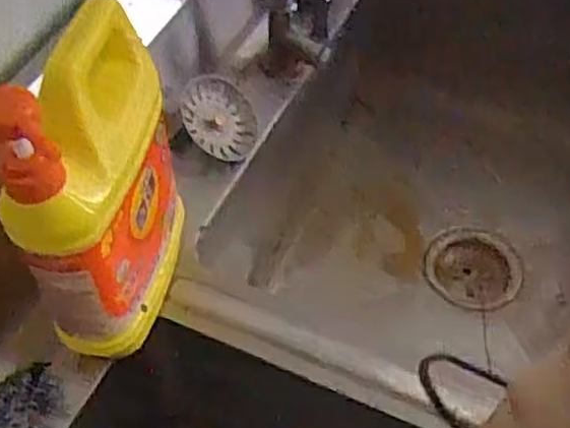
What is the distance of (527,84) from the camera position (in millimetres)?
997

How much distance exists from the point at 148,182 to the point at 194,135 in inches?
6.79

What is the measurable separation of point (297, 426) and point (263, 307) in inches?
6.21

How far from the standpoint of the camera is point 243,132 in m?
0.694

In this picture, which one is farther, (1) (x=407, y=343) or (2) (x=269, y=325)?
(1) (x=407, y=343)

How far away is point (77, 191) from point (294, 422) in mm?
349

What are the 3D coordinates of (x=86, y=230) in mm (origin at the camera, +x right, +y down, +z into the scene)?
(-114, 9, 431)

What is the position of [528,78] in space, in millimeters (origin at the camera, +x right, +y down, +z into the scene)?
(316, -175, 989)

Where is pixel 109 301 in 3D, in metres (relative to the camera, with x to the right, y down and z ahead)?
(-0.112, 0.056, 0.479)

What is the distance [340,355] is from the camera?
21.48 inches

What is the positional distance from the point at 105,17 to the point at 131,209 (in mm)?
119

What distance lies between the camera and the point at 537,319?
0.846 metres

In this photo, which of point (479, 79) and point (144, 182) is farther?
point (479, 79)

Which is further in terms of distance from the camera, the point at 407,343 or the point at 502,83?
the point at 502,83

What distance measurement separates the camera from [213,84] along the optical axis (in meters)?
0.695

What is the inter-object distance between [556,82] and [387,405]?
0.609 m

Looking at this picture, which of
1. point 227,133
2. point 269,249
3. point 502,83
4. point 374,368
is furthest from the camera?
point 502,83

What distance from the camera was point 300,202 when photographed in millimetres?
863

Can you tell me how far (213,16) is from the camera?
29.01 inches

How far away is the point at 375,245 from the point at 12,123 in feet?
1.835

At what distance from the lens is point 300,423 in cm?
67.6

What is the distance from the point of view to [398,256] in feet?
2.845

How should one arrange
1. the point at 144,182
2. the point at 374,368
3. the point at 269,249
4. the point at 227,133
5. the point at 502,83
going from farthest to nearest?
1. the point at 502,83
2. the point at 269,249
3. the point at 227,133
4. the point at 374,368
5. the point at 144,182
